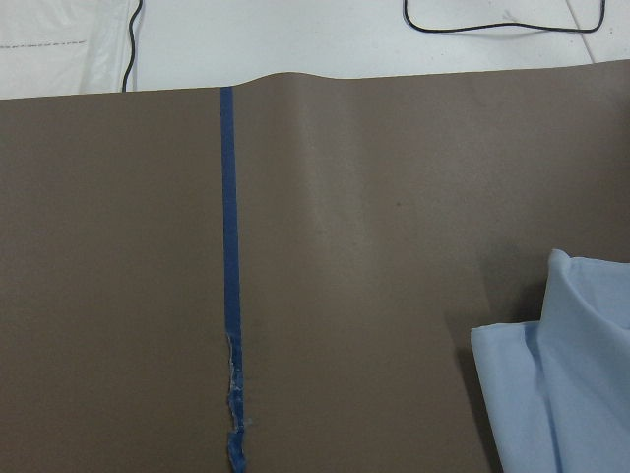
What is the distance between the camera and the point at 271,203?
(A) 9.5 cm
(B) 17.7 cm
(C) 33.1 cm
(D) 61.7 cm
(C)
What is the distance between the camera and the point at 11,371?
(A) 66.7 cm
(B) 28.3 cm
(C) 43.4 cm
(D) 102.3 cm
(B)
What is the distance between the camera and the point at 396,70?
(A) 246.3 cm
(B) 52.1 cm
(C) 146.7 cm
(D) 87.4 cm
(B)
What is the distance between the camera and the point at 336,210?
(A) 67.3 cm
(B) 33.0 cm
(B)
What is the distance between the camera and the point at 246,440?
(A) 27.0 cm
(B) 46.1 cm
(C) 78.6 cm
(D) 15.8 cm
(A)
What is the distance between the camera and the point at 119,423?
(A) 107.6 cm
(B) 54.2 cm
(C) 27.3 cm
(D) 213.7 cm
(C)
